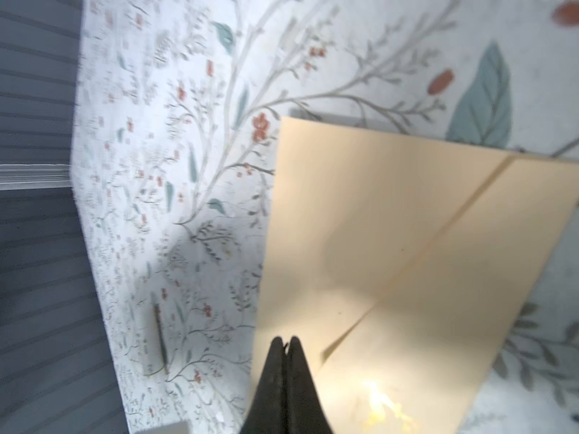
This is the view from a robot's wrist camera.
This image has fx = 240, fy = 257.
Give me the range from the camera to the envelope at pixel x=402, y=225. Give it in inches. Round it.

Roughly 4 inches

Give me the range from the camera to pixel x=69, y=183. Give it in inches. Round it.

Roughly 28 inches

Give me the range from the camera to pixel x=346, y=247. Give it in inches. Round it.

Roughly 4 inches

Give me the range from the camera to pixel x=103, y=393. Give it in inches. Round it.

Roughly 24 inches

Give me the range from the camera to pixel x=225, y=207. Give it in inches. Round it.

Roughly 7 inches

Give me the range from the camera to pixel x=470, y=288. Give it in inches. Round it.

Roughly 3 inches

